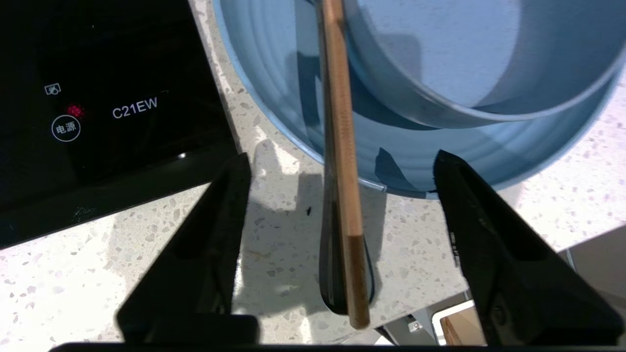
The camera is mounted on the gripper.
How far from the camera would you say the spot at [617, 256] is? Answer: Roughly 20.3 in from the viewpoint.
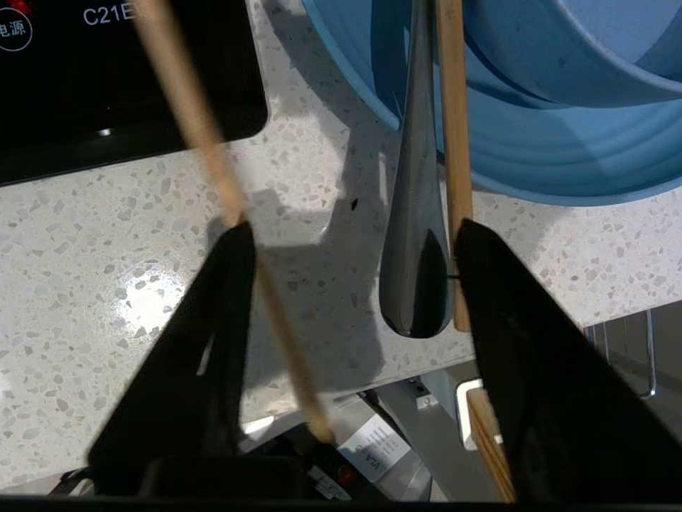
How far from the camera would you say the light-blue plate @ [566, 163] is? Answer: Roughly 6.3 in from the viewpoint.
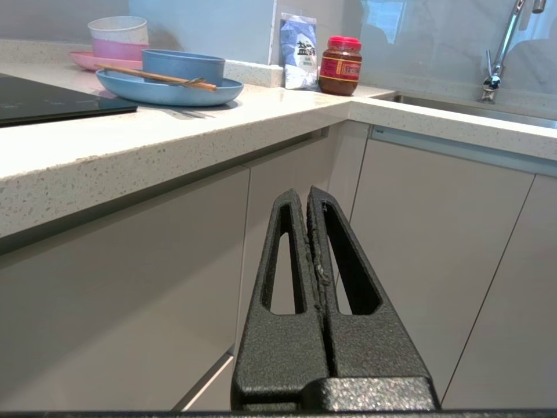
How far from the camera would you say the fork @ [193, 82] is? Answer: Roughly 17.9 in from the viewpoint.
